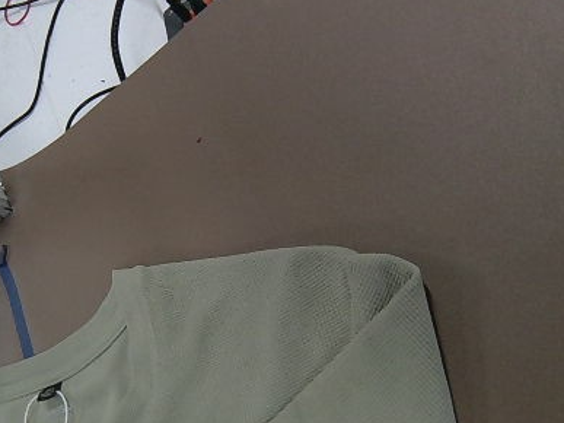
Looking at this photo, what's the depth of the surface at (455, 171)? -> 343 millimetres
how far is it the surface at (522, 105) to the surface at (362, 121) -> 82 millimetres
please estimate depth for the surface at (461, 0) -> 363 millimetres
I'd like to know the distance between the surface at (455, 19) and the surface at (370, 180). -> 93 millimetres
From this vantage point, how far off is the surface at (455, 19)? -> 363 millimetres
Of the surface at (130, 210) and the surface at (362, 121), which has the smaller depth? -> The surface at (362, 121)
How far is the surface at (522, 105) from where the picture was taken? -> 335 millimetres
